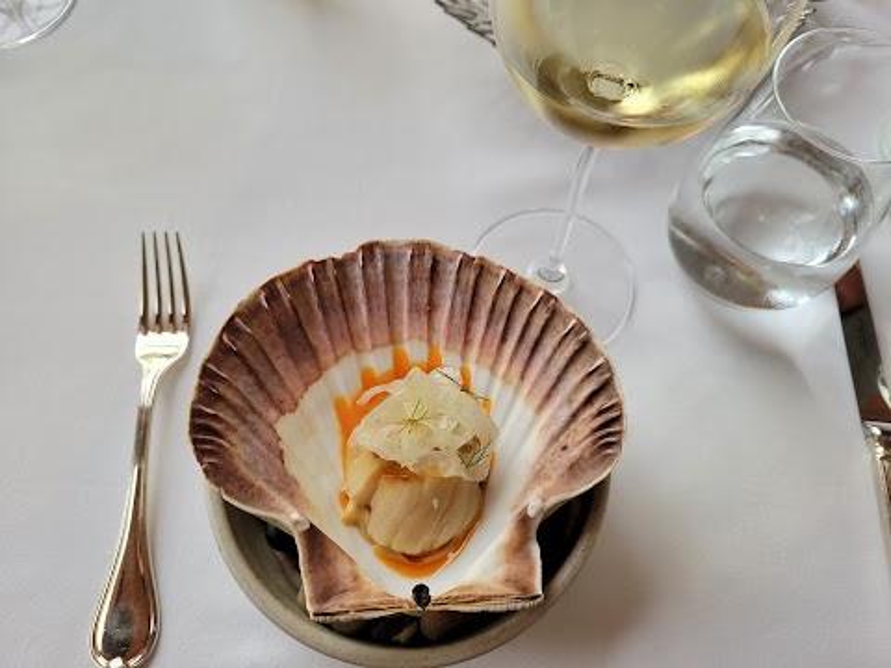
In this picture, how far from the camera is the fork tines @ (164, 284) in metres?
It's 0.55 m away.
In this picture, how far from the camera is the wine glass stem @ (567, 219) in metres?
It's 0.56 m away.
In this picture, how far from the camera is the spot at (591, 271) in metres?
It's 0.58 m away.
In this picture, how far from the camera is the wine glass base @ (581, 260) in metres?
It's 0.58 m away.
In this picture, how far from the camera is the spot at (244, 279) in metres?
It's 0.56 m away.
